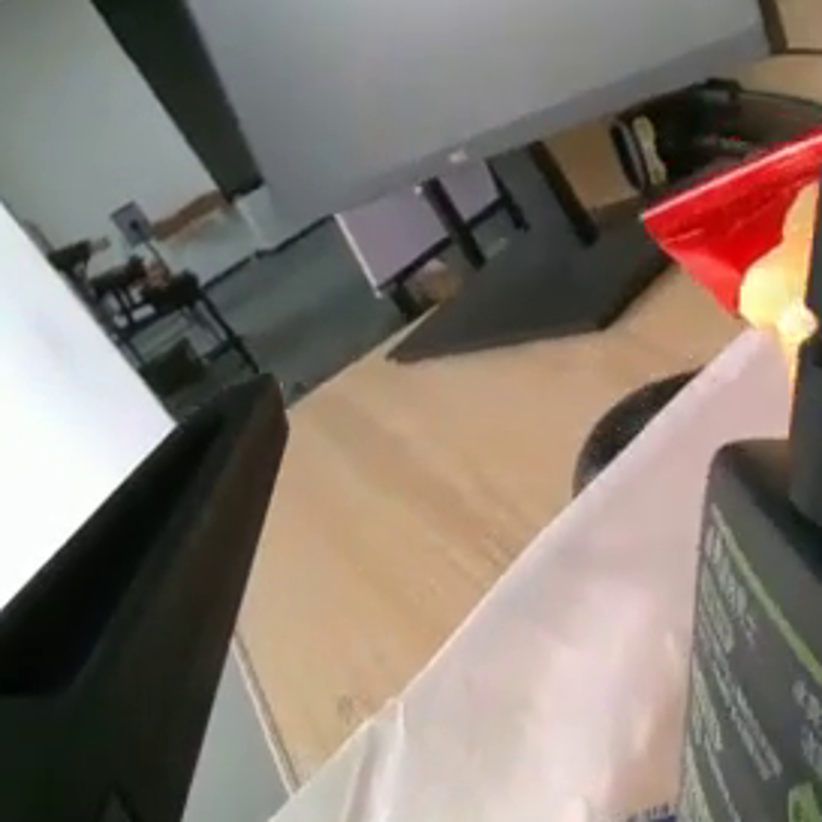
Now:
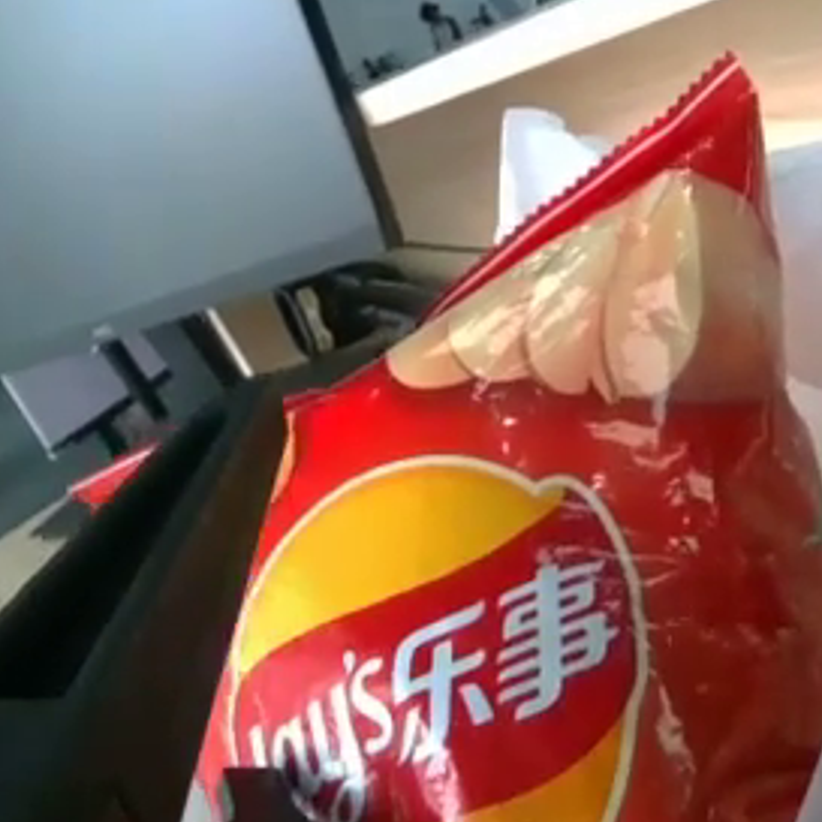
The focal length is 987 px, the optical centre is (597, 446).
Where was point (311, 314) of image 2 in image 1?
[646, 145]
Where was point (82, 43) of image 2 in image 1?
out of view
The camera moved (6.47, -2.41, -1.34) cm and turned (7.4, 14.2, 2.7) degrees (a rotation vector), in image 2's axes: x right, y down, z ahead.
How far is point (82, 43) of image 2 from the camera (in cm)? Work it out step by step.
Match in image 1: out of view, so can't triangulate
Estimated depth ≈ 54.2 cm
